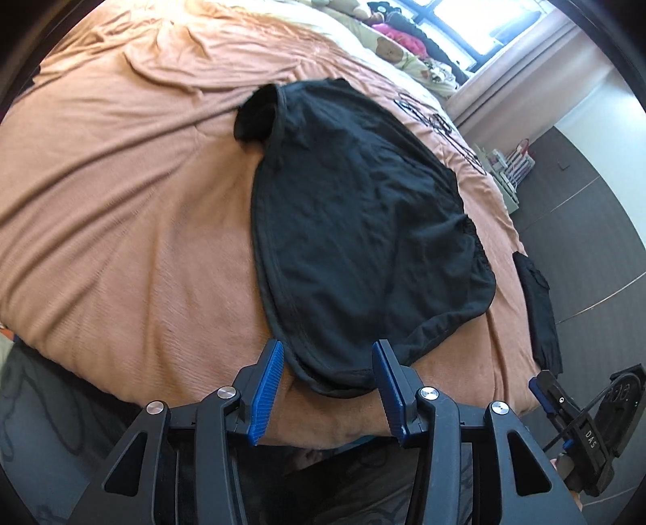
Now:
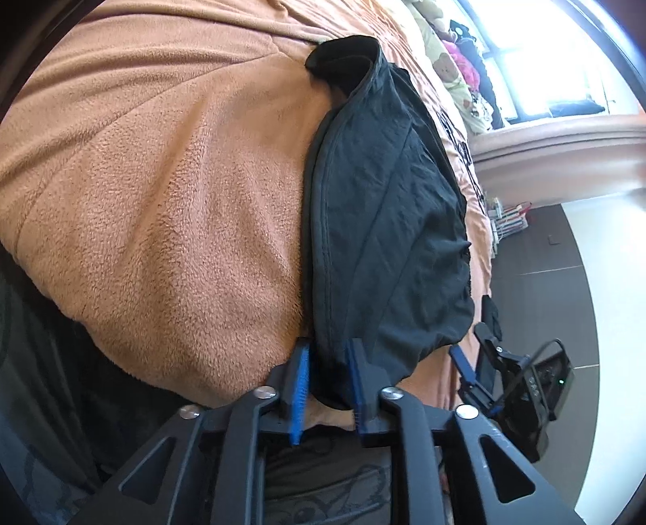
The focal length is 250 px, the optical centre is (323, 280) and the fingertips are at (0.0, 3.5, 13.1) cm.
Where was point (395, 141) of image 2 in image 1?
[331, 162]
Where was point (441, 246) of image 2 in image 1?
[429, 233]
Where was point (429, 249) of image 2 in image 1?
[415, 243]
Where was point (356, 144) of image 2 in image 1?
[292, 183]
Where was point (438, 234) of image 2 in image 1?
[424, 223]
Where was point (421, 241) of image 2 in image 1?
[403, 240]
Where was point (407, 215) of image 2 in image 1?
[375, 224]
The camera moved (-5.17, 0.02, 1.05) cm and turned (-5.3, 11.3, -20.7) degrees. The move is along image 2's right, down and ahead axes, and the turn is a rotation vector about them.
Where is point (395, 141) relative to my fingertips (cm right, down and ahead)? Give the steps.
Same point in image 1: (331, 162)
Lens distortion: too large to triangulate
Estimated depth ~ 17.7 cm
Right of the camera ~ 5.9 cm
Down from the camera ~ -11.5 cm
From the fingertips = (right, down, depth) - fingertips = (5.9, -11.5, 17.7) - (0.0, 3.5, 13.1) = (5.9, -15.0, 4.6) cm
Between the fingers? no
